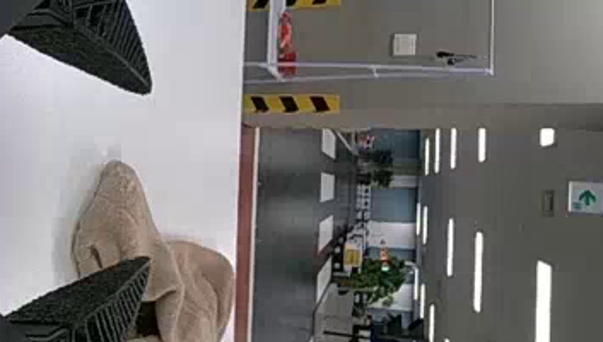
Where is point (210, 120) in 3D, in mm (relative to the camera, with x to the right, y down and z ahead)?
(-138, -77, 561)

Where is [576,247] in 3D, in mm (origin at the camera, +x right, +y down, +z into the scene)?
(2326, 644, 3155)

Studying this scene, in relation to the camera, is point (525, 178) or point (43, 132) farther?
point (525, 178)

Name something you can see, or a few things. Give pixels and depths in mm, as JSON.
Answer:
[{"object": "towel", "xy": [200, 313], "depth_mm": 400}]

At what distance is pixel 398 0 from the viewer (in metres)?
2.144

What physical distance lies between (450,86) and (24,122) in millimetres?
2102

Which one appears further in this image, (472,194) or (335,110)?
(472,194)

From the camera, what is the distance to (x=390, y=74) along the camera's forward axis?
2.038 m

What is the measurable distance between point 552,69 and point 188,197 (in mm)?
2117

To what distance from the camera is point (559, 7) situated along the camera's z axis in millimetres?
1952

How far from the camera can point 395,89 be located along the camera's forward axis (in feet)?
6.957

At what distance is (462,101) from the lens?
2.039 metres

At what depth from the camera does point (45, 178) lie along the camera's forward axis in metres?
0.281

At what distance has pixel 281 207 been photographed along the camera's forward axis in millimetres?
4139

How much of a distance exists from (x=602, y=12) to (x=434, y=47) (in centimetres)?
81.1

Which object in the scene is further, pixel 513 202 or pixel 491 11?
pixel 513 202

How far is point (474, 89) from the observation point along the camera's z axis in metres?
2.021

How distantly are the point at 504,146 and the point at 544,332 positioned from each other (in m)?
2.470
